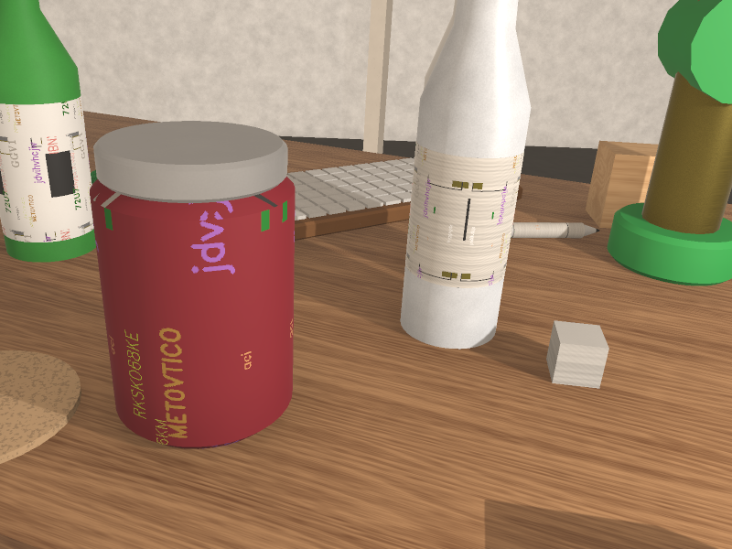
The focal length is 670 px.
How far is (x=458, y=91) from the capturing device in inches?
13.33

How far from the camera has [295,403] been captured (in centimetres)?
33.7

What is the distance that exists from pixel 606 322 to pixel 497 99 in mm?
180

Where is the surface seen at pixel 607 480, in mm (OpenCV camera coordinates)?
(108, 92, 298)

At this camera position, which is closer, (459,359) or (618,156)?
(459,359)

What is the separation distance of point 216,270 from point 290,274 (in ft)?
0.144

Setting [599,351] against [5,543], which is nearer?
[5,543]

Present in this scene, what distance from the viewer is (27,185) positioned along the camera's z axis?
446 millimetres

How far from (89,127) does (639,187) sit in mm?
642

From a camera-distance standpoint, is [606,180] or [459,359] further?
[606,180]

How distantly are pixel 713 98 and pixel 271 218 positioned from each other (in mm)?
347

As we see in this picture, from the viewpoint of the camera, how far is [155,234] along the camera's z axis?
252mm

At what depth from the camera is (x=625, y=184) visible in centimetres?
58.4

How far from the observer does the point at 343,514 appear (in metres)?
0.271

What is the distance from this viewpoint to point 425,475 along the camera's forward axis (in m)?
0.295

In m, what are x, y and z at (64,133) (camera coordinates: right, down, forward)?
(-0.201, -0.094, 0.446)

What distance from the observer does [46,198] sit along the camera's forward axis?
0.453 metres

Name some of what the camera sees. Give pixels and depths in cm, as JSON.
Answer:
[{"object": "marker", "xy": [551, 230], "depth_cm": 56.2}, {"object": "jar", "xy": [196, 278], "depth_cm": 26.0}, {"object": "block", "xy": [576, 354], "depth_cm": 35.8}]
